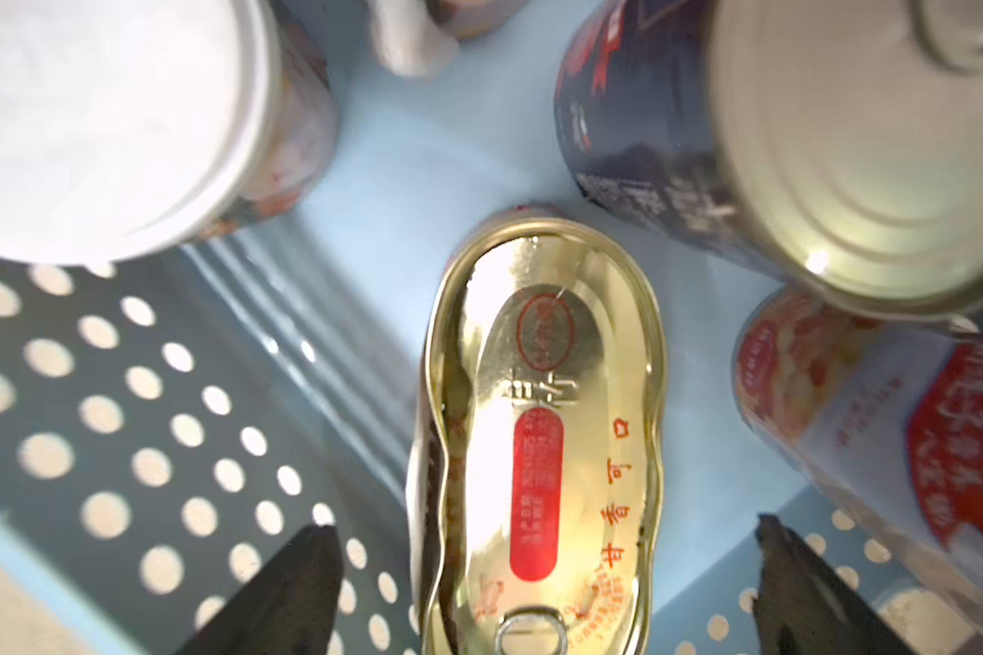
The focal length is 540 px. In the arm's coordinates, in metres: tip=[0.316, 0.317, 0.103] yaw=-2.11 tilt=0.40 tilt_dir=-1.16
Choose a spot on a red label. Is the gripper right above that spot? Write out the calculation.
Red label: pixel (537, 432)
Spot straight below the gripper: (503, 430)
Gap right in the picture ≈ 0.009 m
Gap up in the picture ≈ -0.001 m
Picture right, in the arm's axes = (cos(yaw), sin(yaw)) = (cos(-2.11), sin(-2.11)) = (-0.513, -0.858)
Picture up, in the arm's axes = (-sin(yaw), cos(yaw)) = (0.858, -0.513)
Move = gap right * picture right + gap up * picture up = 0.009 * (-0.513, -0.858) + (-0.001) * (0.858, -0.513) = (-0.005, -0.007) m
New position = tip + move = (0.316, 0.317) + (-0.005, -0.007) = (0.311, 0.310) m
Length of the move = sqrt((-0.005)^2 + (-0.007)^2) = 0.009 m
Lined up (within 0.02 m)? 0.009 < 0.02, so yes
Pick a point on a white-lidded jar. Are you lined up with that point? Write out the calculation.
White-lidded jar: pixel (63, 93)
Spot straight below the gripper: (503, 430)
Gap right in the picture ≈ -0.078 m
Gap up in the picture ≈ 0.076 m
Picture right, in the arm's axes = (cos(yaw), sin(yaw)) = (cos(-2.11), sin(-2.11)) = (-0.513, -0.858)
Picture up, in the arm's axes = (-sin(yaw), cos(yaw)) = (0.858, -0.513)
Move = gap right * picture right + gap up * picture up = -0.078 * (-0.513, -0.858) + 0.076 * (0.858, -0.513) = (0.105, 0.028) m
New position = tip + move = (0.316, 0.317) + (0.105, 0.028) = (0.421, 0.345) m
Length of the move = sqrt(0.105^2 + 0.028^2) = 0.109 m
Lined up (within 0.02 m)? 0.109 >= 0.02, so no
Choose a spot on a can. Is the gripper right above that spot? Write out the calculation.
Can: pixel (846, 96)
Spot straight below the gripper: (503, 430)
Gap right in the picture ≈ 0.040 m
Gap up in the picture ≈ 0.075 m
Picture right, in the arm's axes = (cos(yaw), sin(yaw)) = (cos(-2.11), sin(-2.11)) = (-0.513, -0.858)
Picture up, in the arm's axes = (-sin(yaw), cos(yaw)) = (0.858, -0.513)
Move = gap right * picture right + gap up * picture up = 0.040 * (-0.513, -0.858) + 0.075 * (0.858, -0.513) = (0.044, -0.073) m
New position = tip + move = (0.316, 0.317) + (0.044, -0.073) = (0.360, 0.244) m
Length of the move = sqrt(0.044^2 + (-0.073)^2) = 0.085 m
Lined up (within 0.02 m)? 0.085 >= 0.02, so no
